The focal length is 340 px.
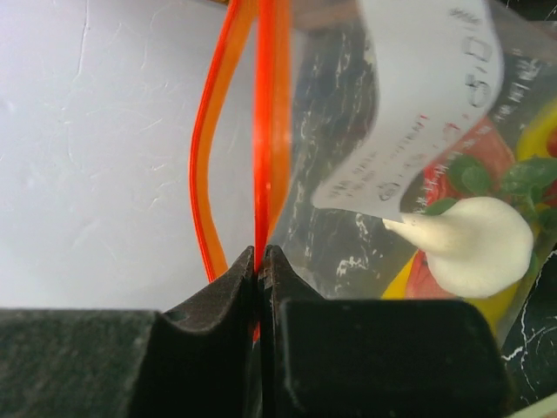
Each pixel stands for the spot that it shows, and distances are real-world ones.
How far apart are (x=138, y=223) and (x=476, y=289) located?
0.55 metres

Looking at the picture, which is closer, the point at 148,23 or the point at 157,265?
the point at 148,23

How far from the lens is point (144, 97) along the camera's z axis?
1.746 ft

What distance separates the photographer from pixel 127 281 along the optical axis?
65.9cm

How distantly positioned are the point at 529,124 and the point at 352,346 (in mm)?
292

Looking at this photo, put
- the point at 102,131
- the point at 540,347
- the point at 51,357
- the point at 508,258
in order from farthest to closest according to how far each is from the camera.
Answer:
1. the point at 102,131
2. the point at 540,347
3. the point at 508,258
4. the point at 51,357

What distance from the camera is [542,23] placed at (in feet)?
0.84

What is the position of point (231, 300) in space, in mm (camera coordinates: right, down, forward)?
(-12, 22, 84)

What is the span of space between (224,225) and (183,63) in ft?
1.00

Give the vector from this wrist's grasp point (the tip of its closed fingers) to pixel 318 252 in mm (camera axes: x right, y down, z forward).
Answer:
(66, 41, 352)

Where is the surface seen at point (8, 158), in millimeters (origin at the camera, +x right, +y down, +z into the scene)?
(-399, -78, 498)

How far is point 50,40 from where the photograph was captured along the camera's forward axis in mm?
458

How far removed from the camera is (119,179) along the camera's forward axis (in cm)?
57.1

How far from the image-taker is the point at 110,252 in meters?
0.62

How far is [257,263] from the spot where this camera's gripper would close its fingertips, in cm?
2.4

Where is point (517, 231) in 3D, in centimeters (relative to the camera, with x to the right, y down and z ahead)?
(15.4, 1.2, 21.9)

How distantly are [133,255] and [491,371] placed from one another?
680 millimetres

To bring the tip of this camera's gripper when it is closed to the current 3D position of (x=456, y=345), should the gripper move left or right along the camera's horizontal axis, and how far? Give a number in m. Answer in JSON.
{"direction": "right", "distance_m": 0.024}

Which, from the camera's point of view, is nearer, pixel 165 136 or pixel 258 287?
pixel 258 287

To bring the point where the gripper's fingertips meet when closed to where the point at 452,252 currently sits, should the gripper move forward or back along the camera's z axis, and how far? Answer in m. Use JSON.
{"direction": "forward", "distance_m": 0.073}

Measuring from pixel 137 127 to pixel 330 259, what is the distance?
36.6 centimetres

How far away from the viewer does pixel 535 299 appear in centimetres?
25.3

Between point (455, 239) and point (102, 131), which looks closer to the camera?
point (455, 239)

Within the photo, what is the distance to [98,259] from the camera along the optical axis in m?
0.62

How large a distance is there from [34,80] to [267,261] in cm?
52.3

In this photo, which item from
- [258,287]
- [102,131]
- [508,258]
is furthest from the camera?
[102,131]

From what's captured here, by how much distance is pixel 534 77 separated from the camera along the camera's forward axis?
251mm
